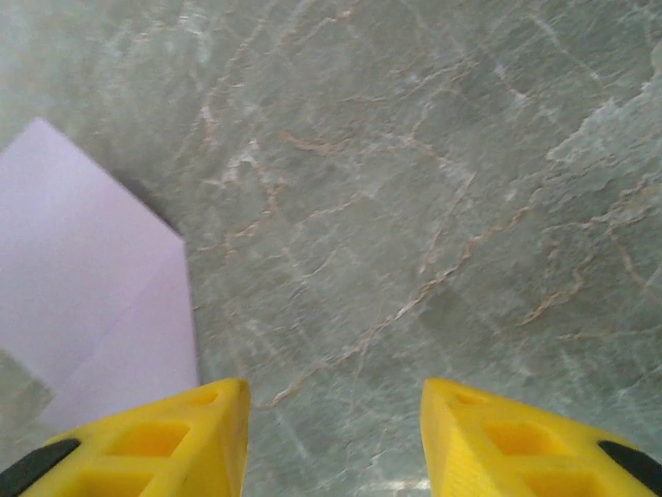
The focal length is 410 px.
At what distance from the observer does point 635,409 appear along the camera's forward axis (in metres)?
0.107

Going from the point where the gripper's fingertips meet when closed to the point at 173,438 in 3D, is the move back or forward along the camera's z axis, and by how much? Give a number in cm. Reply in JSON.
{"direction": "back", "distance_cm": 2.1}

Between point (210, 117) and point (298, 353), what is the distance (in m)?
0.109

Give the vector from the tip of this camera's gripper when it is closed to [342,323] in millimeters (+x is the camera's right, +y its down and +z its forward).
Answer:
(3, -6, 59)

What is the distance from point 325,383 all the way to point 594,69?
13.5cm

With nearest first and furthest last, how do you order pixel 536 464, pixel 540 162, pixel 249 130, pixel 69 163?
pixel 536 464, pixel 540 162, pixel 249 130, pixel 69 163

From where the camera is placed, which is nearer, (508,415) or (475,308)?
(508,415)

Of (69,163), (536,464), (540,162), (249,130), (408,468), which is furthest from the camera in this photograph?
(69,163)

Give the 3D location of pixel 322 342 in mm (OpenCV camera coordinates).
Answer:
(-5, 38, 158)

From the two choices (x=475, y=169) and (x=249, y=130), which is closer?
(x=475, y=169)

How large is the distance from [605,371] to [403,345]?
0.193 ft

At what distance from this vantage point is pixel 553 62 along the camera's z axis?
0.363 feet

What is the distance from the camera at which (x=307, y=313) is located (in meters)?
0.160

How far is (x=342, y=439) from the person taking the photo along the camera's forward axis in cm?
15.6

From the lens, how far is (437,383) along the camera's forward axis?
0.086 metres

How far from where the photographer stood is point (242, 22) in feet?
0.542

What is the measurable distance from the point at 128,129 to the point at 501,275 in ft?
0.635

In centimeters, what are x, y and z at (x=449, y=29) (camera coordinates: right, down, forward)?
(3.5, -6.7, 12.4)

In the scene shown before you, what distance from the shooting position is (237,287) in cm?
17.9

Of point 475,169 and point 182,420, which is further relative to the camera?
point 475,169

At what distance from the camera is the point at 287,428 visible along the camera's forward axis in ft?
0.560

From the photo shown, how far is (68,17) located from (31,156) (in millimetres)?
95

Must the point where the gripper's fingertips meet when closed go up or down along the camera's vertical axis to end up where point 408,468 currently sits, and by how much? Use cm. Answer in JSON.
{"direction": "down", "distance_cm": 4.4}

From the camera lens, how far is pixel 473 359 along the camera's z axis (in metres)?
0.128

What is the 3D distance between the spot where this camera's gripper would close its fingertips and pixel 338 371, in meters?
0.063

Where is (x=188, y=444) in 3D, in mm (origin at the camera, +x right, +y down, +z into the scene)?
(-23, 32, 63)

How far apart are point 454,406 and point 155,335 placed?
16.8 cm
